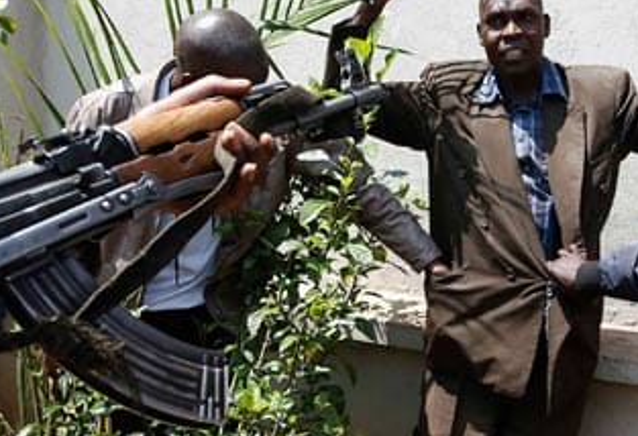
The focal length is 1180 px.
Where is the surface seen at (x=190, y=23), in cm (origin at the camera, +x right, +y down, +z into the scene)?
(-36, -55, 348)

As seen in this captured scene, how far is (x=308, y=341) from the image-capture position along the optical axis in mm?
3349

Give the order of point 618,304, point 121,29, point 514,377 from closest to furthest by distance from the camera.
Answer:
point 514,377 → point 618,304 → point 121,29

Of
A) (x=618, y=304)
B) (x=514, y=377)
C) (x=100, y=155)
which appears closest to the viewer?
(x=100, y=155)

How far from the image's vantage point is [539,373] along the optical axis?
3566mm

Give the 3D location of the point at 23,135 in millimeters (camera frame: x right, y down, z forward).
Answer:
(-1214, -334, 5036)

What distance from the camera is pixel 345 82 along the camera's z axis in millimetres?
3564

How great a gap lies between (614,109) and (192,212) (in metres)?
1.56

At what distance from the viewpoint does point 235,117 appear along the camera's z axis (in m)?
2.80

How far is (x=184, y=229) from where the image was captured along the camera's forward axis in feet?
8.93

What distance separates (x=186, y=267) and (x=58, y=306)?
1610 mm

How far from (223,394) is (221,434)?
334 mm

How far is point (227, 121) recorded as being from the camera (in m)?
2.77

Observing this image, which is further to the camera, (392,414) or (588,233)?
(392,414)

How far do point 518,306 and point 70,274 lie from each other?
177 centimetres

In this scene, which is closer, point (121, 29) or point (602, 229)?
point (602, 229)

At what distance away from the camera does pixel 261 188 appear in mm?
3527

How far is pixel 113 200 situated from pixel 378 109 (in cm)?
160

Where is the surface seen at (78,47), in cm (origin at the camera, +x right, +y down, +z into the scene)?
(-104, -73, 530)

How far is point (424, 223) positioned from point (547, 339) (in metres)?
0.97

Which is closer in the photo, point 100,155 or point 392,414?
point 100,155

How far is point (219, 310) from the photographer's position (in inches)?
143

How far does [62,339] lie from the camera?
6.75 feet
